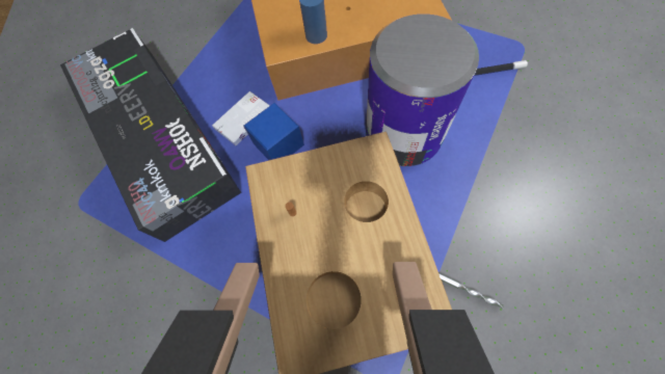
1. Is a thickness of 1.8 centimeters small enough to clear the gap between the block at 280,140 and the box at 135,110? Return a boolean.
True
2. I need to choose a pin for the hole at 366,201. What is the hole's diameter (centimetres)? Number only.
3.1
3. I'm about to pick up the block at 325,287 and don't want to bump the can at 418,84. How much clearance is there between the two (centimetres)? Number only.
0.8
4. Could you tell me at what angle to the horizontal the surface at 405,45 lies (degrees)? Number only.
0
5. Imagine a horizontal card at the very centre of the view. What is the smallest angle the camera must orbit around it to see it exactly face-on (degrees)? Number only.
23
